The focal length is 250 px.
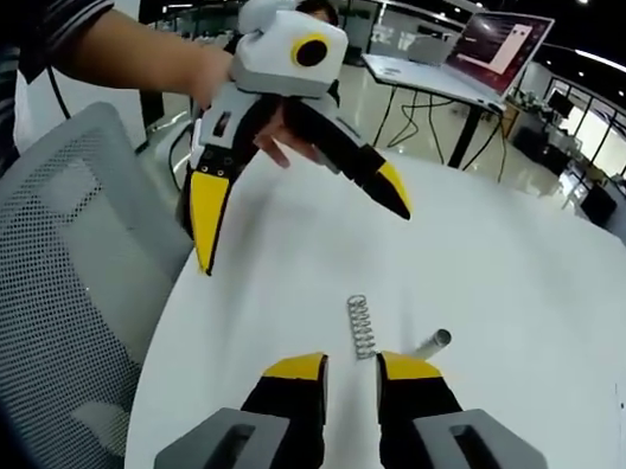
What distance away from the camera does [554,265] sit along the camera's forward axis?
0.835 ft

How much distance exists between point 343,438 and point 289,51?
0.845ft

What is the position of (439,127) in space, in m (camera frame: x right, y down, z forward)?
(1.597, -1.432, 2.762)

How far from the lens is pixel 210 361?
0.521 feet

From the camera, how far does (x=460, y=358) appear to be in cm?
16.6

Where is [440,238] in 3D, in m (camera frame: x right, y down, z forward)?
(0.151, 0.004, 0.272)

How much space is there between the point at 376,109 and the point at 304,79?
3080 millimetres

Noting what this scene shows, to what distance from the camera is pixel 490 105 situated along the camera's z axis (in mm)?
328

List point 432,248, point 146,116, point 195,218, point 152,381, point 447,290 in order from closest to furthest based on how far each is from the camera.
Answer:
point 195,218, point 152,381, point 447,290, point 432,248, point 146,116

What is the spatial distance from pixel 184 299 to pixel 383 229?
8.60 inches

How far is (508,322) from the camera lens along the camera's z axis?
18.9cm

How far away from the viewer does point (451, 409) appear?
56mm

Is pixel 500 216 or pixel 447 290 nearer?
pixel 447 290

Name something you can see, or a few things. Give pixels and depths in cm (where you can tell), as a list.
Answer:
- spring (359, 325): 19.0 cm
- grey mesh chair (61, 275)

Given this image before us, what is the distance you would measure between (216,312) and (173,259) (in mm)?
75

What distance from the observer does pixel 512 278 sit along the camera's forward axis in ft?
0.764

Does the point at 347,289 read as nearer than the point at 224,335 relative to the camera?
No

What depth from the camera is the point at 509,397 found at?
5.24 inches
